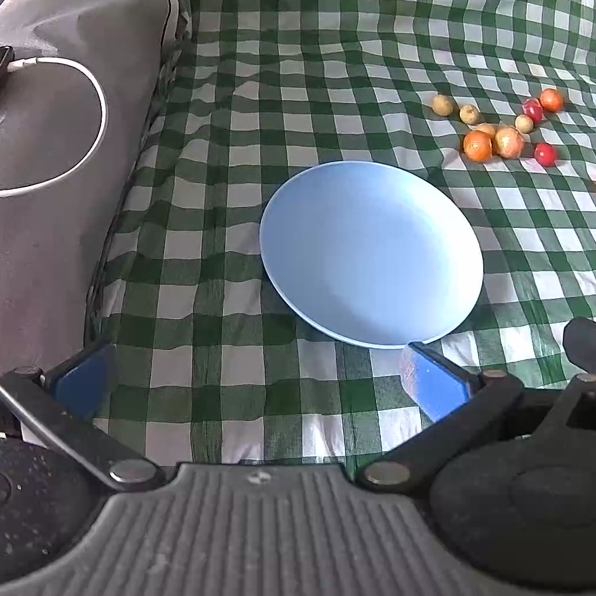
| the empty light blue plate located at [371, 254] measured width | 0.192 meters |
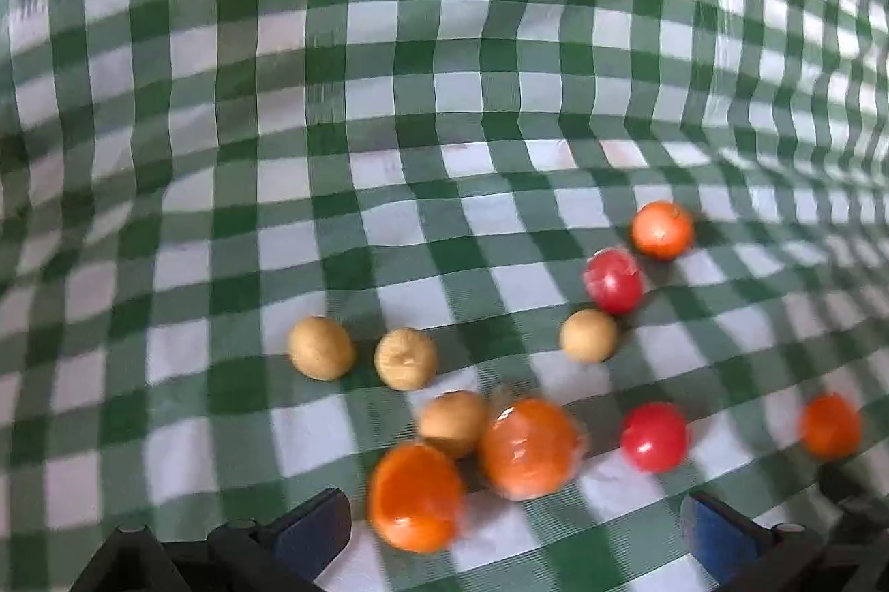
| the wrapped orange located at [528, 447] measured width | 0.038 meters |
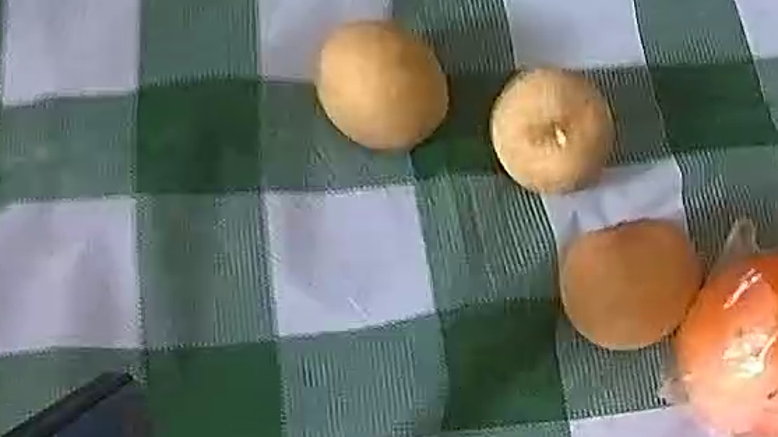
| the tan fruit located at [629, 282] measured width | 0.029 meters |
